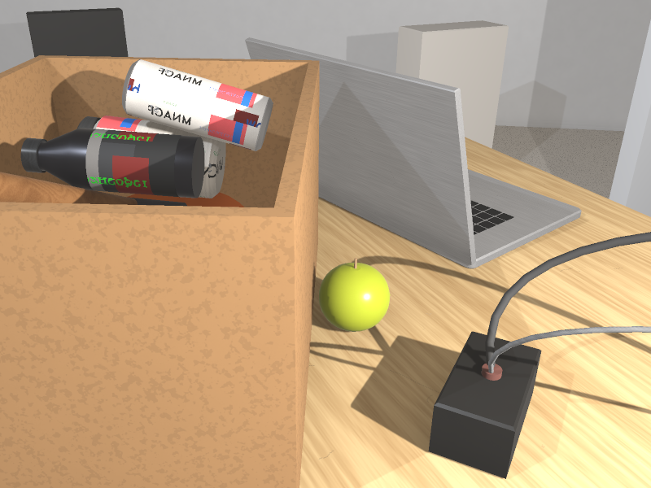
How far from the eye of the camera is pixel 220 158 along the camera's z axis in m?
0.650

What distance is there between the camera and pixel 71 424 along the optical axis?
38.8 centimetres

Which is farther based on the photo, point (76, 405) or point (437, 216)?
point (437, 216)

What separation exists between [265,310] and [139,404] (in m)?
0.103

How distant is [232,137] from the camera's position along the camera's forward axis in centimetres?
60.0

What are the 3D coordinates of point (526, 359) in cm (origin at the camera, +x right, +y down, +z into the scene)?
(15.8, 9.0, 50.0)

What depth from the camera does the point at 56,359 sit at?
1.199ft

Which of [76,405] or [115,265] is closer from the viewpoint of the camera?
[115,265]

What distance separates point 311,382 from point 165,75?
1.010 ft

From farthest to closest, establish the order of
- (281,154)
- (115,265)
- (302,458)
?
(281,154)
(302,458)
(115,265)

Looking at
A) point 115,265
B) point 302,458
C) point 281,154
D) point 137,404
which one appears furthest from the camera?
point 281,154

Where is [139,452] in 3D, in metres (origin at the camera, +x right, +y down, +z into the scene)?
(-0.116, 0.130, 0.397)

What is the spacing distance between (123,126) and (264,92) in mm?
152

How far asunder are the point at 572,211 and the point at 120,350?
66.8 centimetres

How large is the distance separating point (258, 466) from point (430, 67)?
2051mm

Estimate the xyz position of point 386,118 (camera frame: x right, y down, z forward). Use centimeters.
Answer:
(6.6, -13.6, 68.9)

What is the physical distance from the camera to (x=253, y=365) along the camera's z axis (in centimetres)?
36.4

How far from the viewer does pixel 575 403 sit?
0.527 m

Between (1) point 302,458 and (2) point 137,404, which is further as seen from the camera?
(1) point 302,458

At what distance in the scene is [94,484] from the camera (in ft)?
1.347

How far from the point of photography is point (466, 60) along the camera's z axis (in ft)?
7.615

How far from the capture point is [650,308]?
2.159 ft

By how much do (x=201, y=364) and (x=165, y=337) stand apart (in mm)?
26
